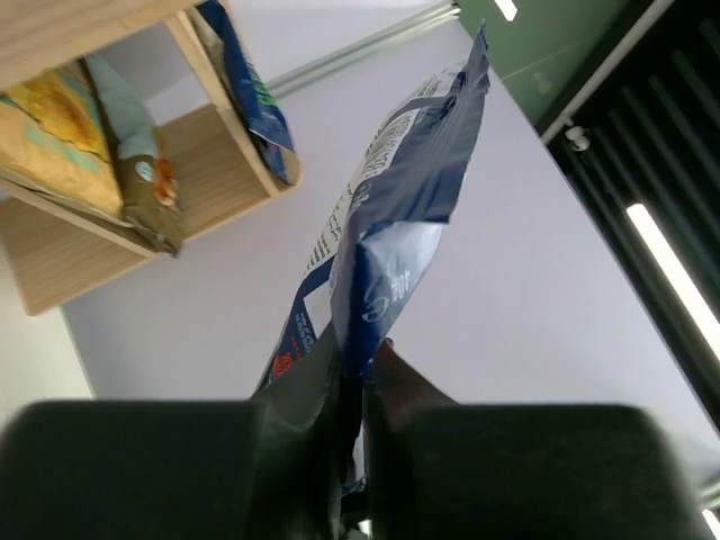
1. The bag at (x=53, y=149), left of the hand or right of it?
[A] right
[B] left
B
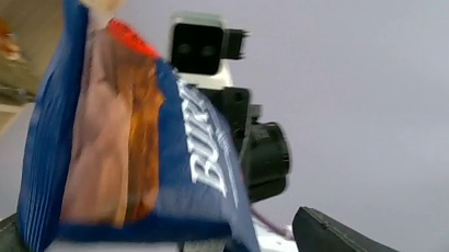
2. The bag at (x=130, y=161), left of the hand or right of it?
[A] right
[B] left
B
